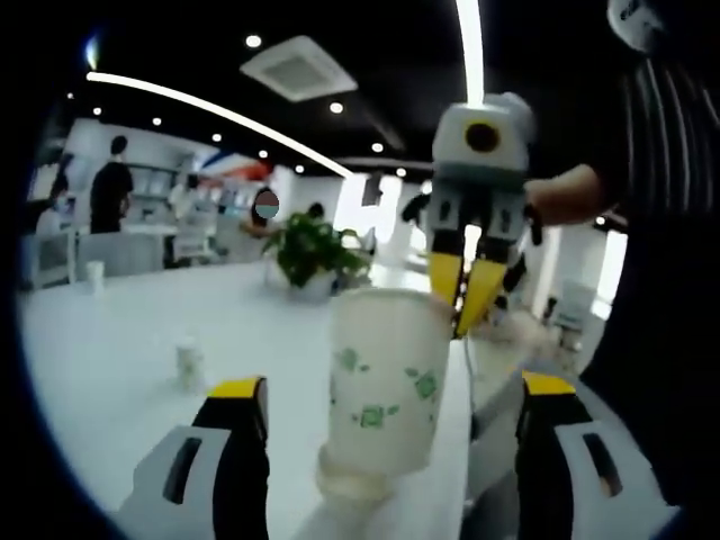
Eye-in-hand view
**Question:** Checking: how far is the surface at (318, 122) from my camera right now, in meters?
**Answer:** 3.329 m.

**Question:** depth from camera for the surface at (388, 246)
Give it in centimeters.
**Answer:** 531.1 cm.

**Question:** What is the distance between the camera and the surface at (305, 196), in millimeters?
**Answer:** 5725 mm.

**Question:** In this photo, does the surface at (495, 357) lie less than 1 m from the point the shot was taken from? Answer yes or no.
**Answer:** No.

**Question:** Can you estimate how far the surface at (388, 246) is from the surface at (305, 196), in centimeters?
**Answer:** 260.7 cm.

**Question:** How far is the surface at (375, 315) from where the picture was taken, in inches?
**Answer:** 4.0 in.

